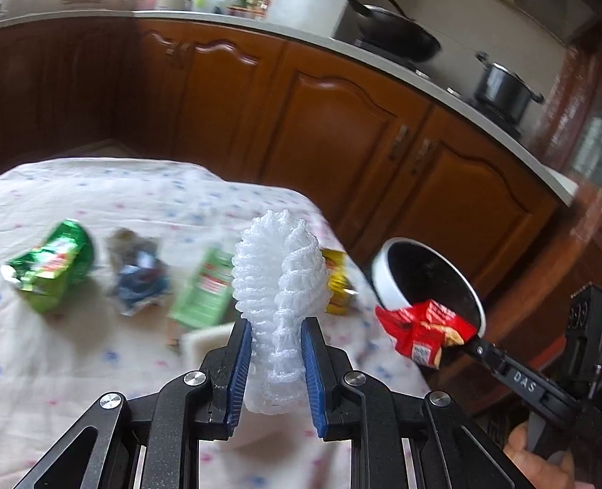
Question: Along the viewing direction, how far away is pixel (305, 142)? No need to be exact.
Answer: 82 centimeters.

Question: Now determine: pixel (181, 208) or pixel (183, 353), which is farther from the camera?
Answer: Pixel (181, 208) is the farther one.

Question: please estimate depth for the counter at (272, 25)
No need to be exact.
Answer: The counter at (272, 25) sits about 67 centimeters away.

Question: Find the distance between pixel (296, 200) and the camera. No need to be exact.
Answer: 45 centimeters, roughly.

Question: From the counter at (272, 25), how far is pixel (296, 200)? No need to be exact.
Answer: Estimated: 64 centimeters.

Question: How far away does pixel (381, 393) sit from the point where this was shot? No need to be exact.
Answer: 7 centimeters or so.

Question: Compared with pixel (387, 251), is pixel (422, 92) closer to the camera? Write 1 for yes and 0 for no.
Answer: 0

